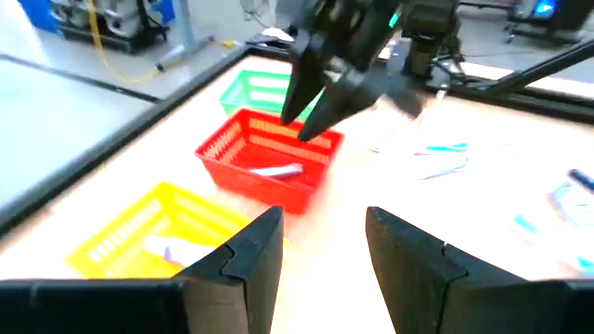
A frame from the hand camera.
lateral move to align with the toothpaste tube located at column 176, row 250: Left by 12.7 cm.
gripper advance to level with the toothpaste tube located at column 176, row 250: 14.5 cm.
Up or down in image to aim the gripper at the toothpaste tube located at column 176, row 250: Down.
